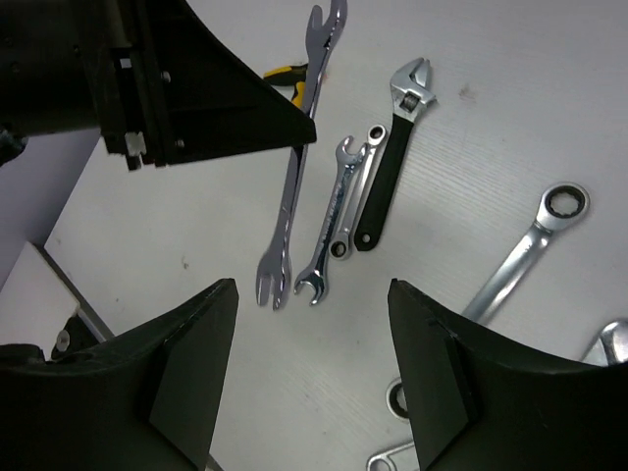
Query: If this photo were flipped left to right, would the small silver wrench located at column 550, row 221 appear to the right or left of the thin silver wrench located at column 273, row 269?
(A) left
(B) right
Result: (A)
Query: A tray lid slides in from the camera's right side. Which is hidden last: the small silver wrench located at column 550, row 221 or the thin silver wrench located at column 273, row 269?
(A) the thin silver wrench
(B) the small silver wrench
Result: (A)
